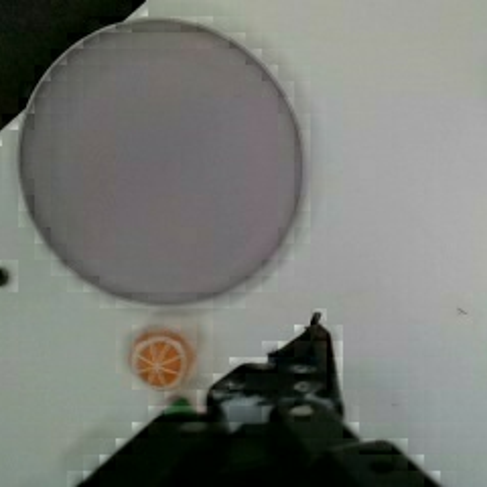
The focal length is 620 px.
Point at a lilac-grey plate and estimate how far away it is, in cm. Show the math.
Position in the image: (161, 161)
Edge pixels: (19, 161), (303, 161)
Size in the image = 303 − 19 = 284 px
Actual size ≈ 24.3 cm
Distance from the camera = focal length × actual size / size in the image = 620 × 24.3 / 284 = 53.0 cm
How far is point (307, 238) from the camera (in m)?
0.55
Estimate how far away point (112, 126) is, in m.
0.54
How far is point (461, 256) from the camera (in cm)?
55.9
